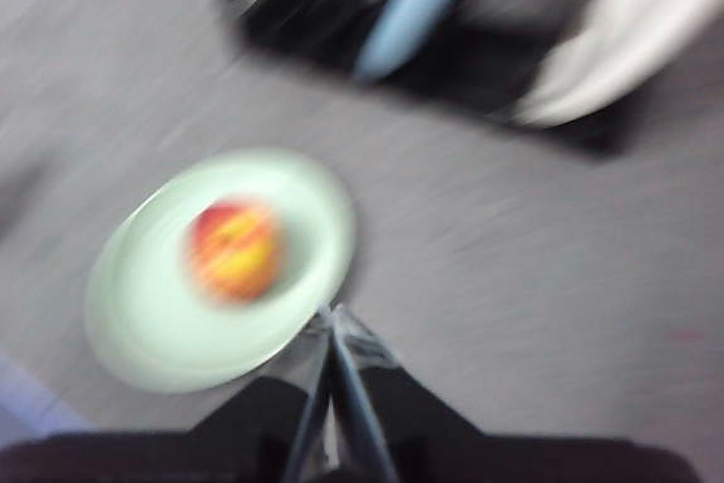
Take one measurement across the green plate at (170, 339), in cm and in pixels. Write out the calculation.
Actual size ≈ 23.9 cm
Edge pixels: (113, 371), (322, 168)
Size in pixels = √((322 − 113)² + (371 − 168)²) = 291 px
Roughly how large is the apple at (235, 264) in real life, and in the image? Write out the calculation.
Actual size ≈ 7.4 cm
Edge pixels: (235, 200), (235, 300)
Size in pixels = 300 − 200 = 100 px
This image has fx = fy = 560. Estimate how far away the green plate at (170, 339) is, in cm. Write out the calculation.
Distance from the camera = focal length × actual size / size in pixels = 560 × 23.9 / 291 = 46.0 cm
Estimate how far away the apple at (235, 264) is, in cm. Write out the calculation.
Distance from the camera = focal length × actual size / size in pixels = 560 × 7.4 / 100 = 41.4 cm
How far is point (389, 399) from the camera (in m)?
0.089
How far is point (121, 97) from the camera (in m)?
0.621
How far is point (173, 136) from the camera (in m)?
0.572
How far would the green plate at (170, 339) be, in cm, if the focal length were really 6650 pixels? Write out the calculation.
Distance from the camera = focal length × actual size / size in pixels = 6650 × 23.9 / 291 = 546.2 cm
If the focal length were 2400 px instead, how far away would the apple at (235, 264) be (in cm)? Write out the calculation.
Distance from the camera = focal length × actual size / size in pixels = 2400 × 7.4 / 100 = 177.6 cm
